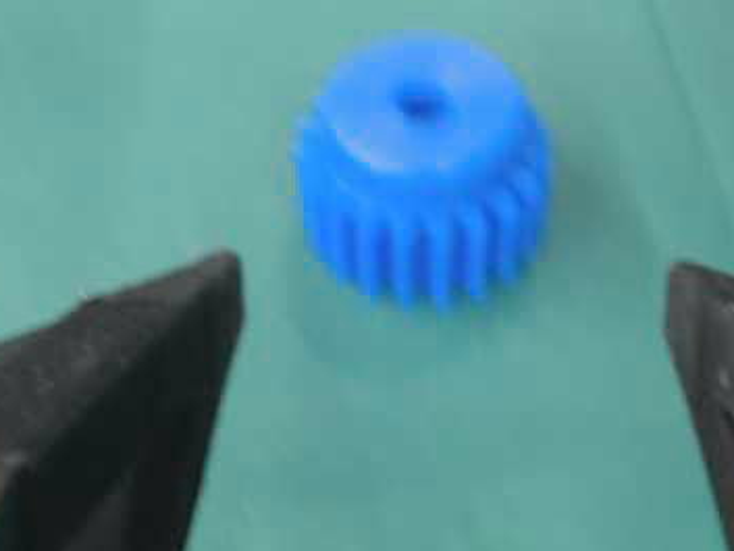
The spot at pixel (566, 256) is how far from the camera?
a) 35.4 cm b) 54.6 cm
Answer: a
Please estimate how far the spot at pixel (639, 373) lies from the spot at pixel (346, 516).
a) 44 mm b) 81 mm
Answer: b
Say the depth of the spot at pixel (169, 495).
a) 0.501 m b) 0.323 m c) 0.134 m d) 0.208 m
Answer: c
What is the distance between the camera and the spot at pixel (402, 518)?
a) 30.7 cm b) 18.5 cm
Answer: a
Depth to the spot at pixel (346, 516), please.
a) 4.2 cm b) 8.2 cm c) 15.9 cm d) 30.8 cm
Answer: d
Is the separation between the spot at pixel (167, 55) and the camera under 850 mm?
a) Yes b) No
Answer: a
